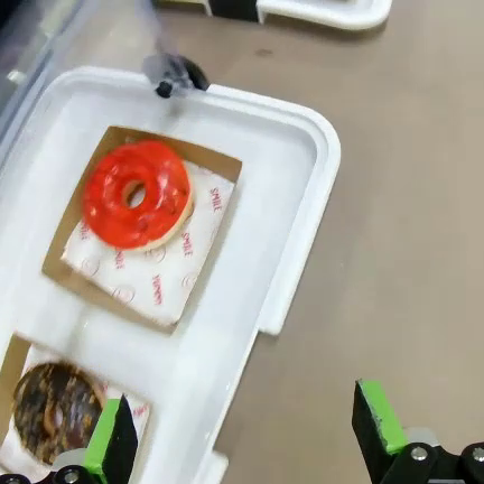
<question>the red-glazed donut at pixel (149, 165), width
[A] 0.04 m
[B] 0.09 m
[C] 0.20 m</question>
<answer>B</answer>
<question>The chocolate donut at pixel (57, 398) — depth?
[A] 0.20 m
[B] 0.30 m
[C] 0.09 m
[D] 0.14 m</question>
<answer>B</answer>
